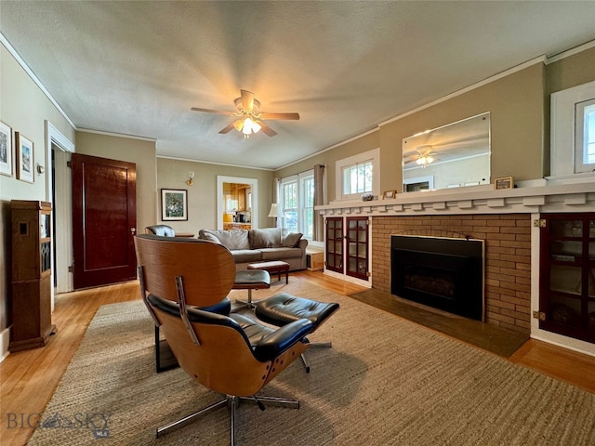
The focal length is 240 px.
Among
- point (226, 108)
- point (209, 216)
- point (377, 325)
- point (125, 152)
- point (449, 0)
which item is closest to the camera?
point (449, 0)

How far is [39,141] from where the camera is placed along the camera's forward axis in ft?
8.48

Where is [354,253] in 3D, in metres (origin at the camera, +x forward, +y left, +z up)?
(4.19, -1.00, -0.53)

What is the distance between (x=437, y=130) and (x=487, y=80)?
639 millimetres

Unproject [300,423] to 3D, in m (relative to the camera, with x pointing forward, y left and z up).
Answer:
(1.26, -0.02, -1.05)

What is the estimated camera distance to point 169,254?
0.91 metres

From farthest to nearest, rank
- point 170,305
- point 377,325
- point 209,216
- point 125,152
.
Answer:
point 209,216 > point 125,152 > point 377,325 > point 170,305

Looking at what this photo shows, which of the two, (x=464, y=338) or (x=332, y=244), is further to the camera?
(x=332, y=244)

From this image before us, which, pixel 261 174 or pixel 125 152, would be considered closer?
pixel 125 152

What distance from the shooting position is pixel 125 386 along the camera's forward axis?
154 cm

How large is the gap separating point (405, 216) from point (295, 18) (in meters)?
2.59

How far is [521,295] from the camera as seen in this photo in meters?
2.28

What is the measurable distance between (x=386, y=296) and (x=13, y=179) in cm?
416

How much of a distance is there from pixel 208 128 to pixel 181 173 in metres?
2.39

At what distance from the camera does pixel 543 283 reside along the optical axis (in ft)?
7.02

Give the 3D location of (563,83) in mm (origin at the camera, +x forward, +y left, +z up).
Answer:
(2152, -2386, 1253)

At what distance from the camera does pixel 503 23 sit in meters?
1.81

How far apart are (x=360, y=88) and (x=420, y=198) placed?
1.49m

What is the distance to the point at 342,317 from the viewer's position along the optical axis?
2.62 meters

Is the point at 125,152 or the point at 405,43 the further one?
the point at 125,152

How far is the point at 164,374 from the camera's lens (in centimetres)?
166

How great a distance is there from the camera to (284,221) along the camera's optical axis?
21.9 ft

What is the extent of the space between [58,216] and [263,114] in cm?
334
